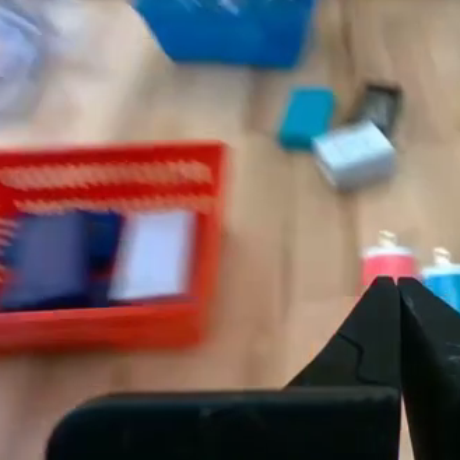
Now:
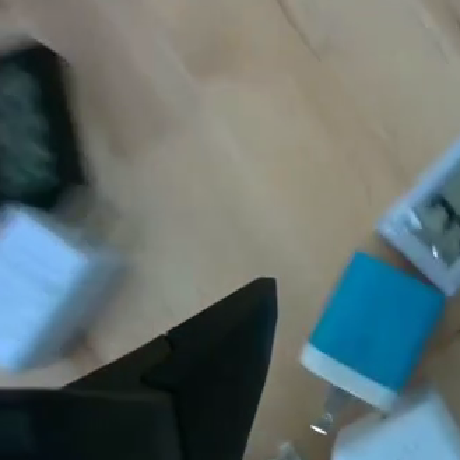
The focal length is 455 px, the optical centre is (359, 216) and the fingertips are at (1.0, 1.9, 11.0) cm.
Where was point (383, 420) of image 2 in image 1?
out of view
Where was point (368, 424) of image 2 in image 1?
out of view
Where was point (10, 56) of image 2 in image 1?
[388, 89]
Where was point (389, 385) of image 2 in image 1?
out of view
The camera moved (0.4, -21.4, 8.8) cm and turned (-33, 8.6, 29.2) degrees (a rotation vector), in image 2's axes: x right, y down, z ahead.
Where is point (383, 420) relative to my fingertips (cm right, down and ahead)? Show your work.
Match in image 1: out of view, so can't triangulate
Depth by eye ≈ 13.8 cm
Right of the camera = (x - centre x) × depth / focal length = (383 - 359) × 13.8 / 455 = 0.7 cm
Down from the camera = (y - centre y) × depth / focal length = (420 - 216) × 13.8 / 455 = 6.2 cm
From the fingertips = (right, down, depth) - fingertips = (0.7, 6.2, 13.8) - (1.0, 1.9, 11.0) = (-0.3, 4.3, 2.8) cm
Between the fingers? no
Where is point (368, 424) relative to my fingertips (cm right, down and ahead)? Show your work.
Match in image 1: out of view, so can't triangulate
Depth by eye ≈ 14.1 cm
Right of the camera = (x - centre x) × depth / focal length = (368 - 359) × 14.1 / 455 = 0.3 cm
Down from the camera = (y - centre y) × depth / focal length = (424 - 216) × 14.1 / 455 = 6.4 cm
From the fingertips = (right, down, depth) - fingertips = (0.3, 6.4, 14.1) - (1.0, 1.9, 11.0) = (-0.7, 4.5, 3.1) cm
Between the fingers? no
